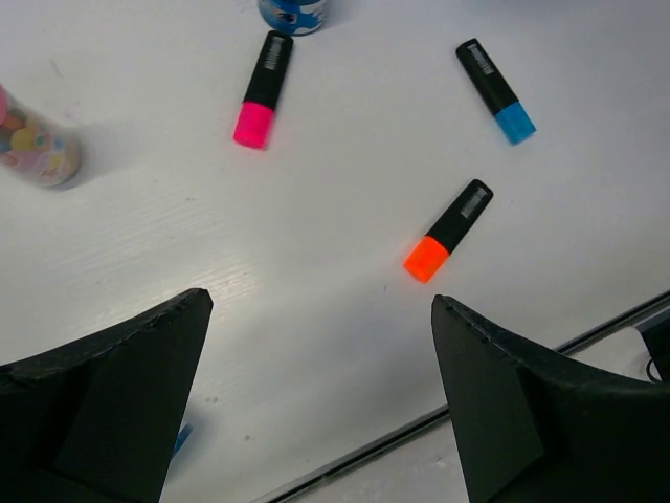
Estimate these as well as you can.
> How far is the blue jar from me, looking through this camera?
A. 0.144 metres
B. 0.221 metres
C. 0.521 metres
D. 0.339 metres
D
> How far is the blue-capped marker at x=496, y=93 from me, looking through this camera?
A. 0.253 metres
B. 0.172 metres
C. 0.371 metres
C
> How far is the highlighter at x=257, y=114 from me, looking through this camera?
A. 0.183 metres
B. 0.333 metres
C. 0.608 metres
B
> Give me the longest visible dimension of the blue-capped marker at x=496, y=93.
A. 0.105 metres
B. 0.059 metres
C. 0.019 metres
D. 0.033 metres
A
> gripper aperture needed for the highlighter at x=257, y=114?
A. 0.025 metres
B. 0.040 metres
A
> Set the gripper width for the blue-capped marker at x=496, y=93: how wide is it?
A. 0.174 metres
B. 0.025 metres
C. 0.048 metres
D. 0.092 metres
B
